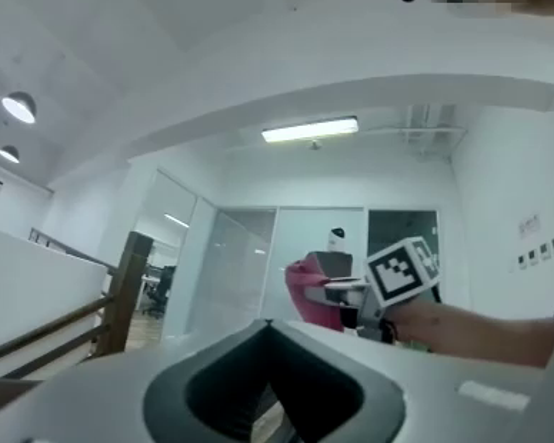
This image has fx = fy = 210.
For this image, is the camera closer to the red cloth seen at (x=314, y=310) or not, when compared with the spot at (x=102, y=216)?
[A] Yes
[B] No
[A] Yes
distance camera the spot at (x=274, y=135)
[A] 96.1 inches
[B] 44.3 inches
[A] 96.1 inches
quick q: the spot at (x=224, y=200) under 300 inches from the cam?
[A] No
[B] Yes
[B] Yes
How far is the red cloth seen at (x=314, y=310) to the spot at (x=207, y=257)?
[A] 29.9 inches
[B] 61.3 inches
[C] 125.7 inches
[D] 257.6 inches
[C] 125.7 inches
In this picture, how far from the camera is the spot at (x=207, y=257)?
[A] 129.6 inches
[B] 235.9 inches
[A] 129.6 inches
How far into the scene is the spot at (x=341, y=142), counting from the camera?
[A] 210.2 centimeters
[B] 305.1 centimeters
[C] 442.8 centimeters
[B] 305.1 centimeters
